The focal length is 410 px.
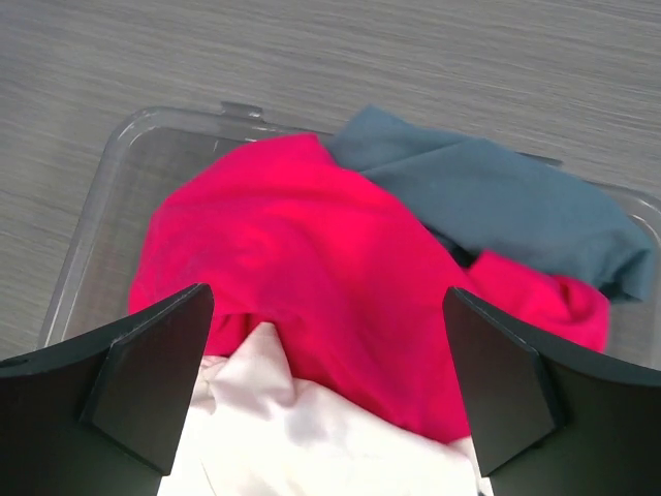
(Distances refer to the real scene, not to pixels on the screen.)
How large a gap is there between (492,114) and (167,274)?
31.5 cm

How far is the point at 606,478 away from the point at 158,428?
100mm

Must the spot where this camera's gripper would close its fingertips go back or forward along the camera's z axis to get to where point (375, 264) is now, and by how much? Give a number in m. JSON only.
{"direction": "forward", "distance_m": 0.091}

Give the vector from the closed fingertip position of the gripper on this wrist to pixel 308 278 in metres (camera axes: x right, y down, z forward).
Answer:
(-0.011, 0.000, 0.080)

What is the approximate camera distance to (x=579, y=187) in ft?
0.836

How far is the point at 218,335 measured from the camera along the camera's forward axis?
0.266m

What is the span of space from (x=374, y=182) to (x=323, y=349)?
0.110 meters

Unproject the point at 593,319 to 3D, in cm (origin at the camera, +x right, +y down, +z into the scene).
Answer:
(15.7, 4.3, 24.0)

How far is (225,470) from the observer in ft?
0.731

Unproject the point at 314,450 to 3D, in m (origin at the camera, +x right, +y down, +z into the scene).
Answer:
(-0.009, 0.108, 0.214)

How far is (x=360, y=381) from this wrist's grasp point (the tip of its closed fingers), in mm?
99

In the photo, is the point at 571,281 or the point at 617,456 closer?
the point at 617,456

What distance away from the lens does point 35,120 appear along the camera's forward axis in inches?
17.11

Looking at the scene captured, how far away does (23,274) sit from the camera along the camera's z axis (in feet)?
1.324

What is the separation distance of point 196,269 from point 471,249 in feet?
0.569

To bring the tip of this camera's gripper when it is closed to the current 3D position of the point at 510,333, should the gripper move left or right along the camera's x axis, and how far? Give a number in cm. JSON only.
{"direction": "right", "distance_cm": 4.6}

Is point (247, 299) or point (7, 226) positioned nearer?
point (247, 299)

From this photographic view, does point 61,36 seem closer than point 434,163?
No

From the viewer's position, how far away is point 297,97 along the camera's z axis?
403 millimetres

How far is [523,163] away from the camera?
25.4 centimetres

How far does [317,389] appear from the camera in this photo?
0.228m

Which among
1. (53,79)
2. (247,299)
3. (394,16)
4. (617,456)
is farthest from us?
(53,79)

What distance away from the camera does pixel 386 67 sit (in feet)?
1.303

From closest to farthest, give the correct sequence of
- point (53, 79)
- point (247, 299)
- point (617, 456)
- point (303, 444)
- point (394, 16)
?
point (617, 456) → point (303, 444) → point (247, 299) → point (394, 16) → point (53, 79)

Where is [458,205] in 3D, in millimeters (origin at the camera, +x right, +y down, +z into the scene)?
(80, -27, 257)

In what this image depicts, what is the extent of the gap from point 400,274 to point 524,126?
227mm

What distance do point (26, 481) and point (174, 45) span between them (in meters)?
0.461
